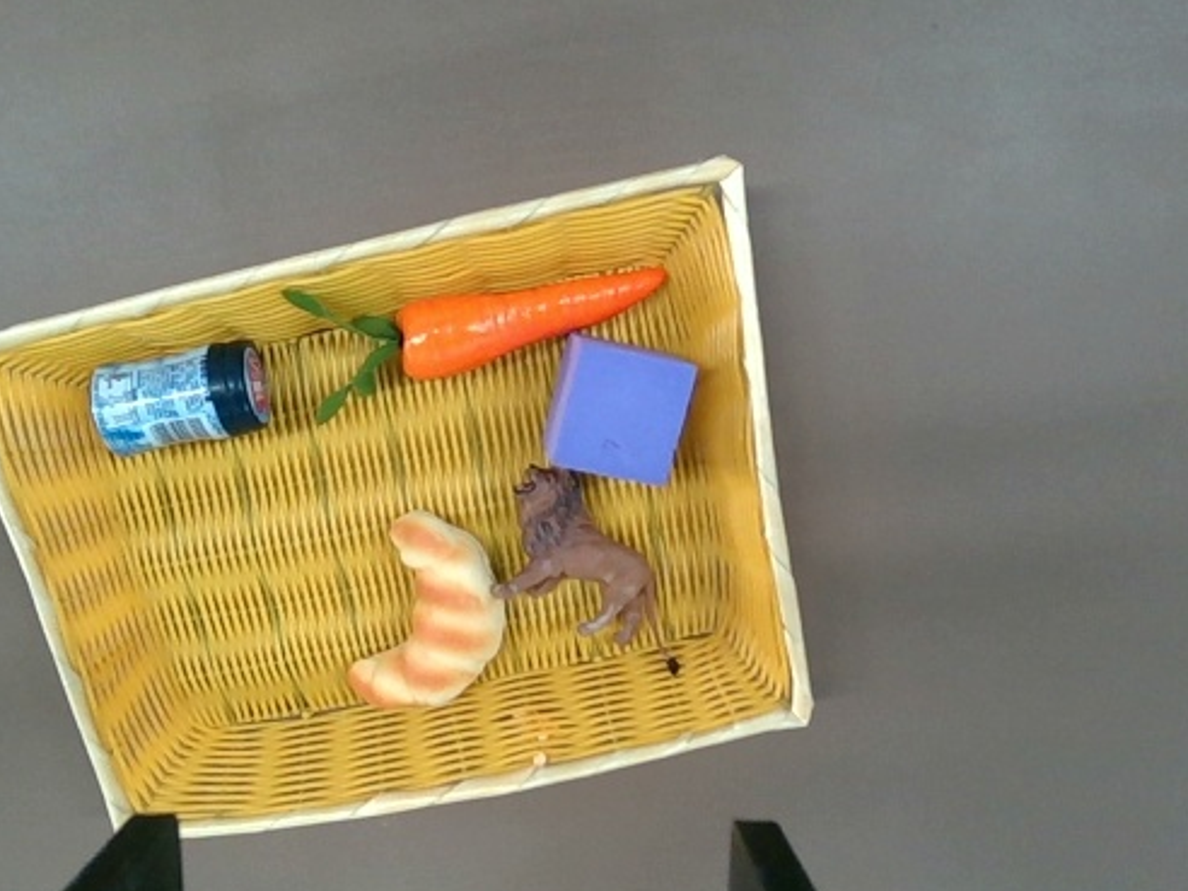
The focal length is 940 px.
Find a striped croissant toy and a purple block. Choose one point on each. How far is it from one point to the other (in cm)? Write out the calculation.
Striped croissant toy: at (459, 619), depth ≈ 51.1 cm
Purple block: at (621, 394), depth ≈ 45.5 cm
Offset in the image plane ≈ 14.3 cm
Depth offset = 51.1 − 45.5 = 5.6 cm
Distance = √(offset in the image plane² + depth offset²) = √(14.3² + 5.6²) = 15.4 cm
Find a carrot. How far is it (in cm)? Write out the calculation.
Pixel: (455, 334)
Edges: (403, 342), (623, 310)
Apparent size = √((623 − 403)² + (342 − 310)²) = 222 px
Physical size ≈ 11.5 cm
Distance from the camera = focal length × physical size ÷ apparent size = 940 × 11.5 ÷ 222 = 48.7 cm
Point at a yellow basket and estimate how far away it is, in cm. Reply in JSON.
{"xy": [213, 580], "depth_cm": 54.0}
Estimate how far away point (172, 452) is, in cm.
52.2
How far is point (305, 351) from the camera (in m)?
0.509
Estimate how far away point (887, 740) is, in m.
0.566
